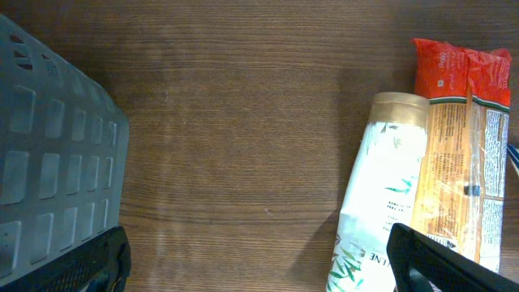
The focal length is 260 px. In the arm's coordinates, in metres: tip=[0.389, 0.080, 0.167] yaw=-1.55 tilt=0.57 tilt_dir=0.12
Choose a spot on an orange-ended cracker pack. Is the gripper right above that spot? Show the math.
Orange-ended cracker pack: pixel (462, 74)
Where the gripper would land: (270, 199)
Gap right in the picture ≈ 0.171 m
Gap up in the picture ≈ 0.114 m
Picture right, in the arm's axes = (cos(yaw), sin(yaw)) = (cos(-1.55), sin(-1.55)) = (0.021, -1.000)
Picture up, in the arm's axes = (-sin(yaw), cos(yaw)) = (1.000, 0.021)
Move = gap right * picture right + gap up * picture up = 0.171 * (0.021, -1.000) + 0.114 * (1.000, 0.021) = (0.118, -0.169) m
Goal = tip + move = (0.389, 0.080) + (0.118, -0.169) = (0.507, -0.089) m
Distance to move = sqrt(0.118^2 + (-0.169)^2) = 0.206 m
Lined up (within 0.02 m)? 0.206 >= 0.02, so no
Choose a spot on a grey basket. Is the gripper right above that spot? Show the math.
Grey basket: pixel (63, 122)
Where the gripper would land: (270, 199)
Gap right in the picture ≈ -0.130 m
Gap up in the picture ≈ 0.057 m
Picture right, in the arm's axes = (cos(yaw), sin(yaw)) = (cos(-1.55), sin(-1.55)) = (0.021, -1.000)
Picture up, in the arm's axes = (-sin(yaw), cos(yaw)) = (1.000, 0.021)
Move = gap right * picture right + gap up * picture up = -0.130 * (0.021, -1.000) + 0.057 * (1.000, 0.021) = (0.054, 0.131) m
Goal = tip + move = (0.389, 0.080) + (0.054, 0.131) = (0.443, 0.211) m
Distance to move = sqrt(0.054^2 + 0.131^2) = 0.142 m
Lined up (within 0.02 m)? 0.142 >= 0.02, so no
